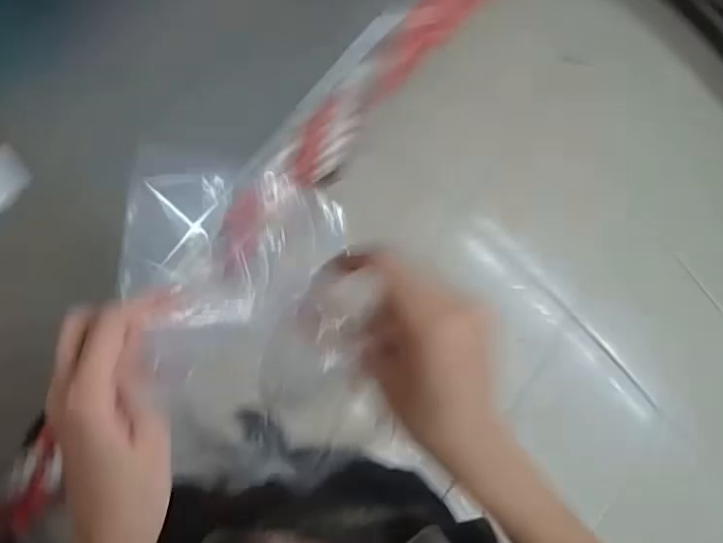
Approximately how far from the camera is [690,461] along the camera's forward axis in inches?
50.98

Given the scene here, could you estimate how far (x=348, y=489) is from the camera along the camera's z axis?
44.7 centimetres

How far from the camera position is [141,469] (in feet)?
0.822

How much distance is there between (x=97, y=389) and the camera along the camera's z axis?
0.810ft

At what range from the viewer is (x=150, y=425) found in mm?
261
